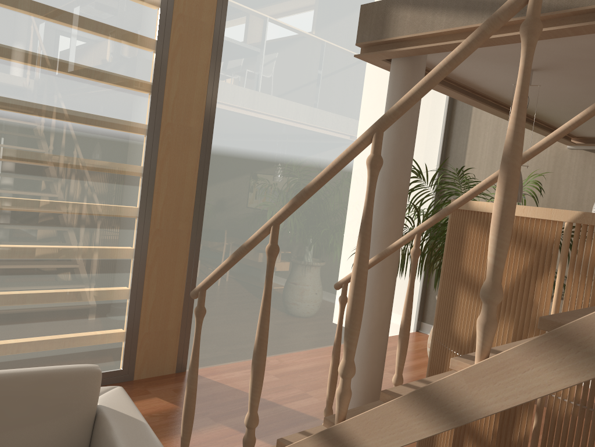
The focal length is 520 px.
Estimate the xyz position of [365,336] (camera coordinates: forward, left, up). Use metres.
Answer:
(3.03, -0.40, -0.66)

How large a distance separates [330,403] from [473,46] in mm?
2137

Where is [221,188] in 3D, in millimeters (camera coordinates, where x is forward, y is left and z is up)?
(4256, 626, 290)

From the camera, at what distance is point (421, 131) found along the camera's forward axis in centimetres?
608

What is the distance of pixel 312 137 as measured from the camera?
4.89m

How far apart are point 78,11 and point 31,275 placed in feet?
5.66

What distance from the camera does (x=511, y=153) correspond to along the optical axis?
1.24 m

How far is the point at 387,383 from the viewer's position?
4.54m

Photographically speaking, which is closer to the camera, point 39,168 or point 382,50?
point 382,50

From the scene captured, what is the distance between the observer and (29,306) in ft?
11.0

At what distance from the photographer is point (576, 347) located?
1.11 m

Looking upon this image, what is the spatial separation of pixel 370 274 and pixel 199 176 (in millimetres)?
1739

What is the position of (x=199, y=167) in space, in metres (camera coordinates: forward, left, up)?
(4.07, 0.77, 0.44)

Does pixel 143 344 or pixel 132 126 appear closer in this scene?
pixel 132 126

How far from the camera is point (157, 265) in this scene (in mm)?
3936

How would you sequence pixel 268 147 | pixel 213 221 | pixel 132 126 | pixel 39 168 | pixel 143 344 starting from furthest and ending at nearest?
pixel 268 147, pixel 213 221, pixel 143 344, pixel 132 126, pixel 39 168

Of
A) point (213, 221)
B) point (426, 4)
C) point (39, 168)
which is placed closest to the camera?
point (426, 4)

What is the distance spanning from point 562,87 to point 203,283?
2.75 m

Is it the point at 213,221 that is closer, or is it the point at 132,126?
the point at 132,126

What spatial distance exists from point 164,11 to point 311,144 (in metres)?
1.78

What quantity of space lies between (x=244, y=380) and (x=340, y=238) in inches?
72.2

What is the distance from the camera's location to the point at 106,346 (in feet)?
12.3

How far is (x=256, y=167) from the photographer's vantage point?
4476 mm
